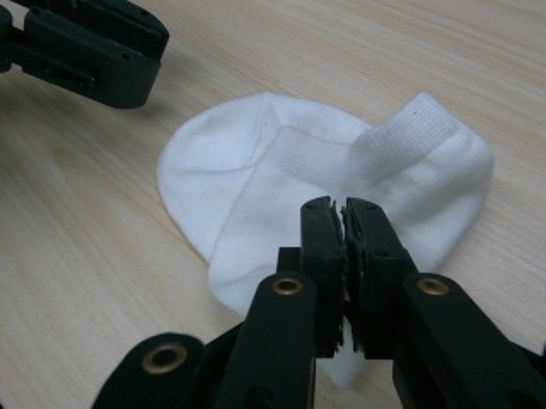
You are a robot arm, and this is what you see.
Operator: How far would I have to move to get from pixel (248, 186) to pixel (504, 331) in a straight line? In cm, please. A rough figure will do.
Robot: 9 centimetres
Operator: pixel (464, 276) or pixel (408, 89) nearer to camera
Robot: pixel (464, 276)
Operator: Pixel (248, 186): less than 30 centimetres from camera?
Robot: yes
